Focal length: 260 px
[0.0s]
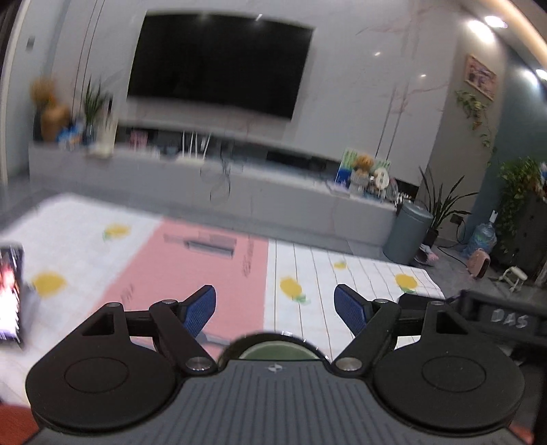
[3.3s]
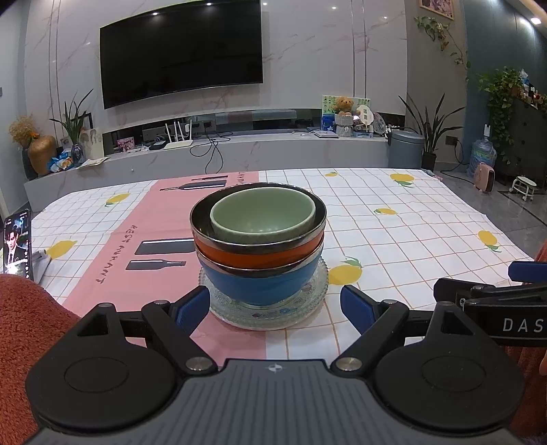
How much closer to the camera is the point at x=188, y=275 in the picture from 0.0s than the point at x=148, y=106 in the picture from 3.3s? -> 1.11 m
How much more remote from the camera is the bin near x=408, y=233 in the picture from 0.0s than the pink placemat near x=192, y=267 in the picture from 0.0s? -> 1.03 m
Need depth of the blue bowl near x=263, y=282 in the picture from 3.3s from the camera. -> 0.19 m
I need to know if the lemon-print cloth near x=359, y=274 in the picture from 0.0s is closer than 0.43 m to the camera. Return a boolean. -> False
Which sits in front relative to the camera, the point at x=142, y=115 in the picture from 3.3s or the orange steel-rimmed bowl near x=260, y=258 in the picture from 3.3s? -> The orange steel-rimmed bowl near x=260, y=258 in the picture from 3.3s
